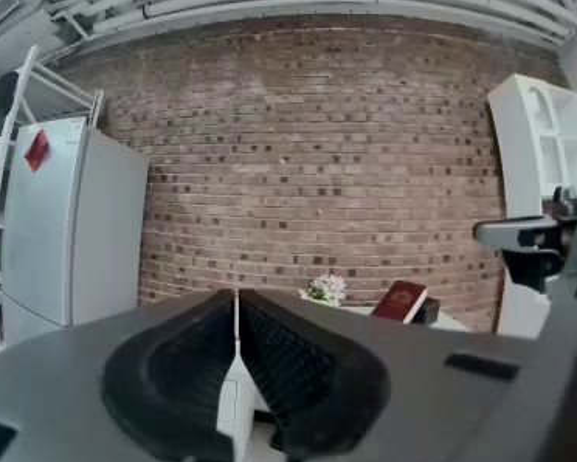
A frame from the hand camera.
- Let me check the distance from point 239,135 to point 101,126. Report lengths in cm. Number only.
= 105.8
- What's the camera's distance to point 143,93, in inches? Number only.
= 46.5
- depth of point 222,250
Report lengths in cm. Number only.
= 124.6
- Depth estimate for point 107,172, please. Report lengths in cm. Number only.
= 81.9
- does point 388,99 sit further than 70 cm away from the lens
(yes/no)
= Yes
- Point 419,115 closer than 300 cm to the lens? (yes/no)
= Yes
